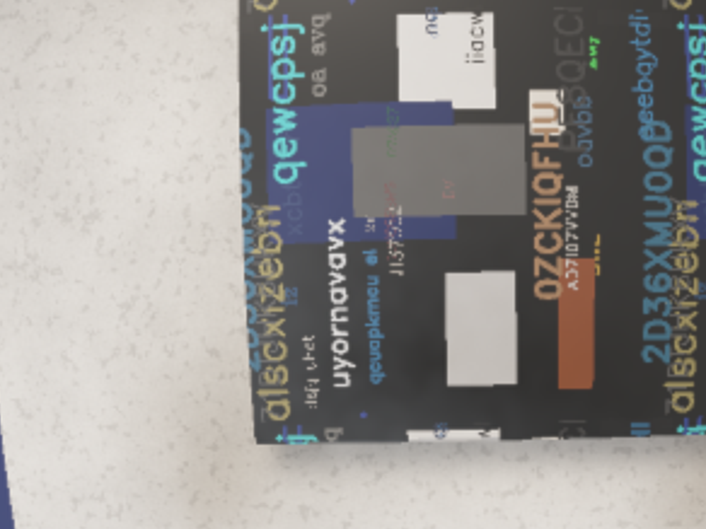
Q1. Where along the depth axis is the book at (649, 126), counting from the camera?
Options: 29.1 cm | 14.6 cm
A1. 14.6 cm

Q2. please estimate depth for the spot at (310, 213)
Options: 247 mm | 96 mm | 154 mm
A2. 154 mm

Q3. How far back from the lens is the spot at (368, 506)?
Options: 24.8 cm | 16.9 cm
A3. 16.9 cm

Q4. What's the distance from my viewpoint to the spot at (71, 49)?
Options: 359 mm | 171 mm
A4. 171 mm

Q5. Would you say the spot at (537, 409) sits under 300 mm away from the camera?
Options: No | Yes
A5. Yes

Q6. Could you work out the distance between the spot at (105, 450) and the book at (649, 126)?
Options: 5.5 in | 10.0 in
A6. 5.5 in

